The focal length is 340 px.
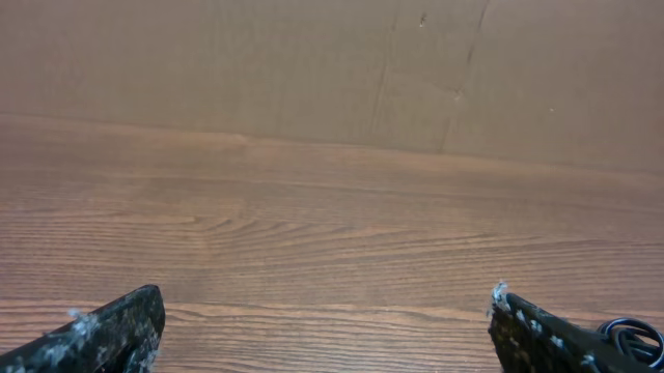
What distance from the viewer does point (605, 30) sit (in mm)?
573

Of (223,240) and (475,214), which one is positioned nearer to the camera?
(223,240)

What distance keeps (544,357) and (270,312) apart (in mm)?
247

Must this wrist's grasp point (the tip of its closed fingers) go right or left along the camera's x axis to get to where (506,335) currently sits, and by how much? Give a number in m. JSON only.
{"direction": "right", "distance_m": 0.047}

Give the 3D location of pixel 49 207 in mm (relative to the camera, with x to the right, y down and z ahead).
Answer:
(-309, 23, 363)

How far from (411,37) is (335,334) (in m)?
0.474

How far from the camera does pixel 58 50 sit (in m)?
0.512

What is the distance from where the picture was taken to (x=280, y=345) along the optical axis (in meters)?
0.263

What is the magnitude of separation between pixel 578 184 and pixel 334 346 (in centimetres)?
57.9

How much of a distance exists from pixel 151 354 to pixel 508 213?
1.643 feet

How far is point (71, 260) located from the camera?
30.6cm

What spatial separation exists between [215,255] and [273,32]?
0.367 metres

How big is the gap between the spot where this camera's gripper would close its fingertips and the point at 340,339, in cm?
20.2

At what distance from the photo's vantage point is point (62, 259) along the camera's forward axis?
0.305m

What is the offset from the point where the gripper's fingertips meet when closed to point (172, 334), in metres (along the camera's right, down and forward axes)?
(-0.123, 0.080, 0.163)

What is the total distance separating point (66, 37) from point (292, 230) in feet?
1.524

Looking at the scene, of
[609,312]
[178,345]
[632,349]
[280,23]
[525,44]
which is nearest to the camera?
[178,345]

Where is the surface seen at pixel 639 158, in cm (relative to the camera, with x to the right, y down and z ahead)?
(65.1, -6.1, 70.9)

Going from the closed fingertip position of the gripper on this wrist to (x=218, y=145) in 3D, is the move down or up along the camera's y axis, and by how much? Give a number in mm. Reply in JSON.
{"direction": "up", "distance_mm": 101}

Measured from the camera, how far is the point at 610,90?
2.063ft

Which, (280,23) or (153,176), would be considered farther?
(280,23)

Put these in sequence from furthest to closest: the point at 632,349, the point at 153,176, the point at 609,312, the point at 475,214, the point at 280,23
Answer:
the point at 280,23, the point at 475,214, the point at 153,176, the point at 609,312, the point at 632,349

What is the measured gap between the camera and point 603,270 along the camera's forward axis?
0.402 meters

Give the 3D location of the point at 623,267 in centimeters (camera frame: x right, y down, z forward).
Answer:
(35.7, 10.0, 41.1)

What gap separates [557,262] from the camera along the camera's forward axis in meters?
0.404

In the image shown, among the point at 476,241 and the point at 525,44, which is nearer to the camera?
the point at 476,241

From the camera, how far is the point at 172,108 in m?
0.570
